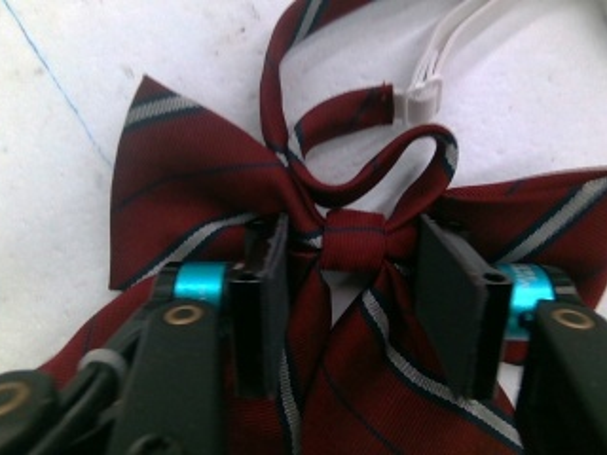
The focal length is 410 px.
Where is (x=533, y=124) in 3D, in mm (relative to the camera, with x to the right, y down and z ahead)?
(67, -30, 117)

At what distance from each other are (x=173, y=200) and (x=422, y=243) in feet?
0.190

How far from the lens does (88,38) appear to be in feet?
0.414

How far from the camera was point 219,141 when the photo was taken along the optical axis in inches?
3.91

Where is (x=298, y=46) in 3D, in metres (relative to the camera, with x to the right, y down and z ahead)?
(-0.001, -0.054, 0.123)

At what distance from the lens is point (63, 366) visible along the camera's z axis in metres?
0.094

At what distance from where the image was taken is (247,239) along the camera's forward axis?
0.091m

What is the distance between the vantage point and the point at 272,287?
7.1 centimetres

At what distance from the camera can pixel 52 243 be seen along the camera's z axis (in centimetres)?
12.0

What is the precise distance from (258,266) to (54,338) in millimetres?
81

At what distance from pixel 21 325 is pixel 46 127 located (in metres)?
0.058

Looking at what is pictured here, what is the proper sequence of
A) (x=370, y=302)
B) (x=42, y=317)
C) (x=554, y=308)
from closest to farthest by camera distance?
(x=554, y=308), (x=370, y=302), (x=42, y=317)

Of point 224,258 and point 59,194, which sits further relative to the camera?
point 59,194

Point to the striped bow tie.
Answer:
[357, 236]

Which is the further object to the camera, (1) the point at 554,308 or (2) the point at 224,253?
(2) the point at 224,253

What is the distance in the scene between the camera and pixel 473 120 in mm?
118

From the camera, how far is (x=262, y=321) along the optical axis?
2.76 inches

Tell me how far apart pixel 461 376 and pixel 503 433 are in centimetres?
2.7
